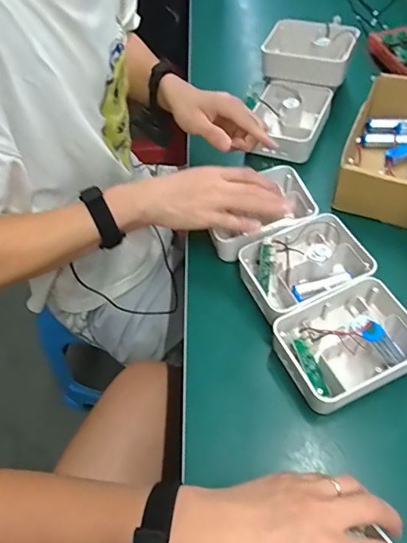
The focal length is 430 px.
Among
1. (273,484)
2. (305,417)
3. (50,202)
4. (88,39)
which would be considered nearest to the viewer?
(273,484)

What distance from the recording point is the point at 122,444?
21.78 inches

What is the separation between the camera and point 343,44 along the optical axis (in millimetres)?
638

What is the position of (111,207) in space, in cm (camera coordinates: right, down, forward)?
(-10.5, -7.2, 49.5)

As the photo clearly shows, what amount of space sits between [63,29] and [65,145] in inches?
4.69

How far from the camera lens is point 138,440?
1.821 feet

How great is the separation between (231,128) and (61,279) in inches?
13.98

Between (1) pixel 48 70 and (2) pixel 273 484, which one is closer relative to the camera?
(2) pixel 273 484

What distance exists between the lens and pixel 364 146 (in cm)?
62.0

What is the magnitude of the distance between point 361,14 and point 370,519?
0.897 m

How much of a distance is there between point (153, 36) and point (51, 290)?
2.906 ft

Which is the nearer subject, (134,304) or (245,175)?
(245,175)

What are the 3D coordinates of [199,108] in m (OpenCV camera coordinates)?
(-0.005, -0.202, 0.548)

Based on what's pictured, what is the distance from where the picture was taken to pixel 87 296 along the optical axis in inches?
27.86

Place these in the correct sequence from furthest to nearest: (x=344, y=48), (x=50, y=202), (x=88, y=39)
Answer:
(x=344, y=48) > (x=50, y=202) > (x=88, y=39)

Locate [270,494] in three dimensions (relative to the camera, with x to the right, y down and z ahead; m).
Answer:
(0.049, 0.163, 0.301)

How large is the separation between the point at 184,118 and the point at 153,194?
0.404ft

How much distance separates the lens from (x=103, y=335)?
0.722 meters

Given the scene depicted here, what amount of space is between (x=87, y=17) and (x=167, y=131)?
0.663 feet

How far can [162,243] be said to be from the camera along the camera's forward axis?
0.773 metres

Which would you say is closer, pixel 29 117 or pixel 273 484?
pixel 273 484

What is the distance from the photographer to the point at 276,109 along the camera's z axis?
26.47 inches

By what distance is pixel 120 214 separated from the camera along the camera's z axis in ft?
1.631
